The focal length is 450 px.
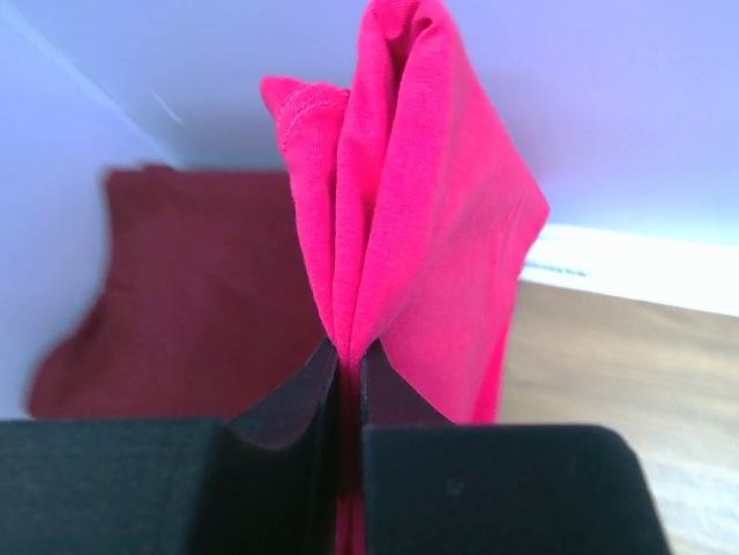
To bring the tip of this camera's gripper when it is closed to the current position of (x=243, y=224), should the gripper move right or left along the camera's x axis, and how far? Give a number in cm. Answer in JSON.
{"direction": "left", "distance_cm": 8.0}

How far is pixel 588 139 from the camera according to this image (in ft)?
0.78

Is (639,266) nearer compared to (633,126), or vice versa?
(633,126)

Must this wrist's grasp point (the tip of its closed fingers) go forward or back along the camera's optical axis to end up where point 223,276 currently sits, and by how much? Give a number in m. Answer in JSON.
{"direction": "forward", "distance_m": 0.141}

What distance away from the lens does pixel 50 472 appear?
3.2cm

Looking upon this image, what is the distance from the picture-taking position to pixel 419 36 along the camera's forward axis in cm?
14.4

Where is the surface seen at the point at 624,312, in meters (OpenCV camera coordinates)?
(0.186, 0.021, 0.332)

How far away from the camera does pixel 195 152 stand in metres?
0.36

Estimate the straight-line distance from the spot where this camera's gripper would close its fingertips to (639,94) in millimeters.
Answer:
171

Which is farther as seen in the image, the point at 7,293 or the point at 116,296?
the point at 116,296

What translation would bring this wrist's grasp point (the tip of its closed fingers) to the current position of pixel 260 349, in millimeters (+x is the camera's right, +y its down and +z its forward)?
(-62, 23, 122)

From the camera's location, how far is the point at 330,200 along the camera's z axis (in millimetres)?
135

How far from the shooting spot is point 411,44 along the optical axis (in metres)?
0.14

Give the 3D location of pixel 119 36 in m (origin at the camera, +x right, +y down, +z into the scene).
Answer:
(-0.143, -0.139, 0.251)

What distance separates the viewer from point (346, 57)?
9.13 inches

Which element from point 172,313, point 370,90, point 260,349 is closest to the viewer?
point 370,90

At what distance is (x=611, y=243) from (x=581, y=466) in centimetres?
35.9

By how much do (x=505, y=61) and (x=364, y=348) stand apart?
157 mm

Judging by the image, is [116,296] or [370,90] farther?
[116,296]

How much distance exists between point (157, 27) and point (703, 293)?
39.2 centimetres

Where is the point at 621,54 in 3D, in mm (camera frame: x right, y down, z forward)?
(103, -95, 185)

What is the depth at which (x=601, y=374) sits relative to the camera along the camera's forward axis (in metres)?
0.32

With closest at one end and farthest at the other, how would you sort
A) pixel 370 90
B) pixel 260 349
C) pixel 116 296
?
1. pixel 370 90
2. pixel 260 349
3. pixel 116 296

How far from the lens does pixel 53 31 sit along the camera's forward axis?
259 mm

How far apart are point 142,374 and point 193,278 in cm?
6.8

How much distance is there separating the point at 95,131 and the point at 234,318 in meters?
0.17

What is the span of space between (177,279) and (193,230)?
0.113 feet
